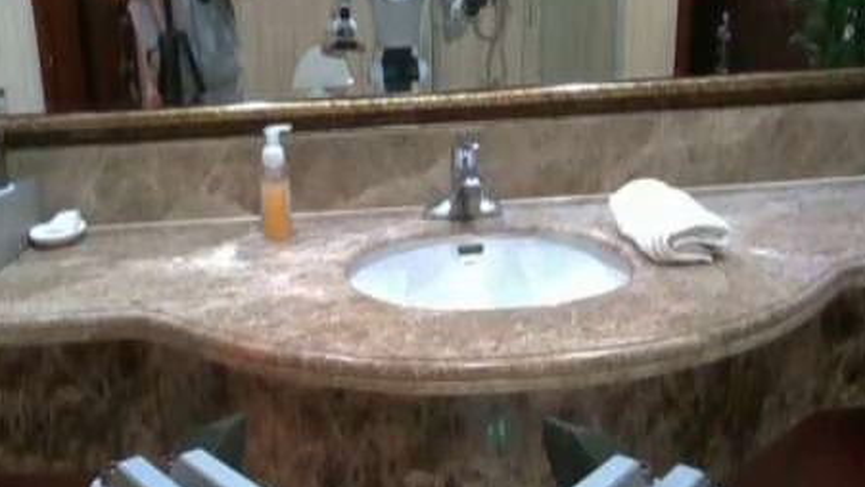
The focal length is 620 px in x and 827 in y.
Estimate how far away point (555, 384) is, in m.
0.60
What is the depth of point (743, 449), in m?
0.73
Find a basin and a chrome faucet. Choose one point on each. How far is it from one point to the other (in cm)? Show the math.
Basin: at (488, 273), depth ≈ 85.6 cm
Chrome faucet: at (467, 179), depth ≈ 93.4 cm
Offset across the image ≈ 10.3 cm
Depth offset = 93.4 - 85.6 = 7.8 cm
Total distance = √(offset across the image² + depth offset²) = √(10.3² + 7.8²) = 12.9 cm
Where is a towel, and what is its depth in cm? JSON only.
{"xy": [666, 223], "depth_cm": 78.2}
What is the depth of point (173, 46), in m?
1.75
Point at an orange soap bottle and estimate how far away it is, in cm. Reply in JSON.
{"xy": [275, 186], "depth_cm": 92.2}
